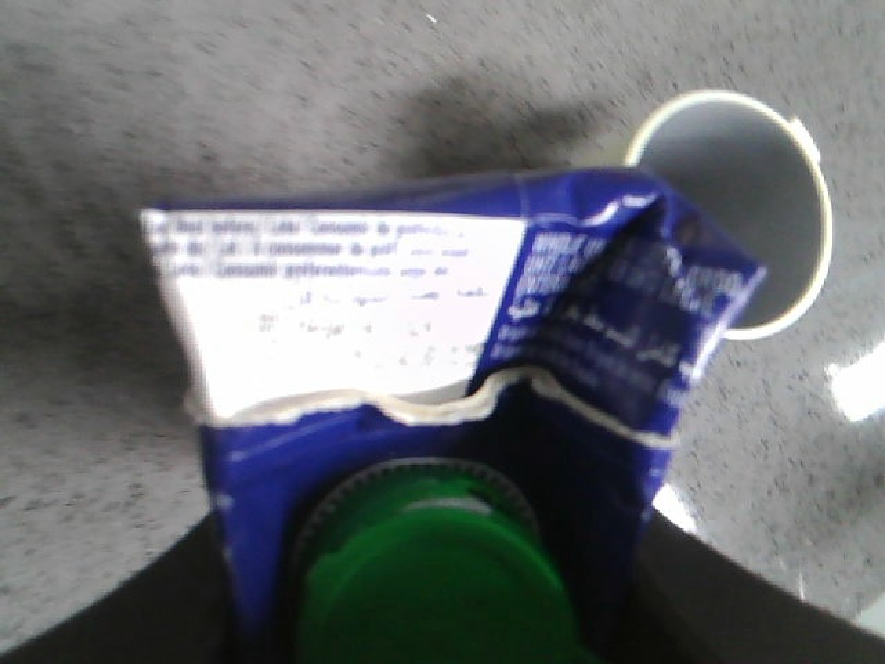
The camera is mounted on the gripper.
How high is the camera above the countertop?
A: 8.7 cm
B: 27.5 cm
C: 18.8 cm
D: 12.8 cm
B
